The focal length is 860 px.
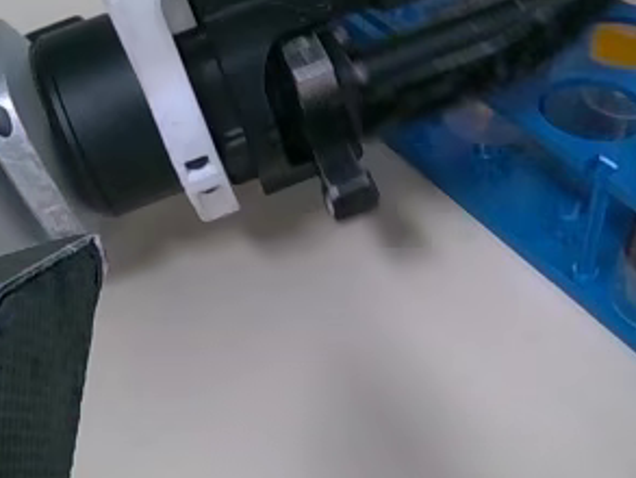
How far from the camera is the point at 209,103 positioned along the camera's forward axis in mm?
189

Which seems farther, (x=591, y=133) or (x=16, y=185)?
(x=591, y=133)

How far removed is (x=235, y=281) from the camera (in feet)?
0.791

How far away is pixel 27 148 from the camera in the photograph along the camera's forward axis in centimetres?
18.3

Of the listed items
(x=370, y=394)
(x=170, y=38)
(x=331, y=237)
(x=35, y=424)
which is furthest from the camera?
(x=331, y=237)

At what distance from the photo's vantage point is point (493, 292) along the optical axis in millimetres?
239

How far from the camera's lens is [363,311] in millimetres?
233

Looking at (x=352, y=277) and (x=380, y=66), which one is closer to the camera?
(x=380, y=66)

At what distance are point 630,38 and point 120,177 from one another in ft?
0.510

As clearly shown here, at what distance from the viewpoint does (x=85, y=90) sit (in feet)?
0.630

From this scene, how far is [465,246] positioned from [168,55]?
0.112m

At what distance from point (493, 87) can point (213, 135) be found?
74 millimetres

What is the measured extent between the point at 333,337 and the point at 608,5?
0.114m

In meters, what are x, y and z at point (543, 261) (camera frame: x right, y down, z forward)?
(0.063, 0.006, 0.241)

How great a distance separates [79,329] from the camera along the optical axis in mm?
92

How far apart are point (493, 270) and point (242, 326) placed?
0.239ft

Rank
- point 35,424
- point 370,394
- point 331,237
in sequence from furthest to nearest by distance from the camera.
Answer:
1. point 331,237
2. point 370,394
3. point 35,424

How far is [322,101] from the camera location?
0.187 meters

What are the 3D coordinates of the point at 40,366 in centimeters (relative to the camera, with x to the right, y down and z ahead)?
(-2.6, 1.2, 8.0)

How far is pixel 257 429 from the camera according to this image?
207 millimetres

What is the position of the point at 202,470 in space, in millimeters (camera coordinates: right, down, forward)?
(-26, 53, 199)

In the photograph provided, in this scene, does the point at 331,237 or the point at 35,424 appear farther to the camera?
the point at 331,237

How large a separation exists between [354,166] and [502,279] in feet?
0.229
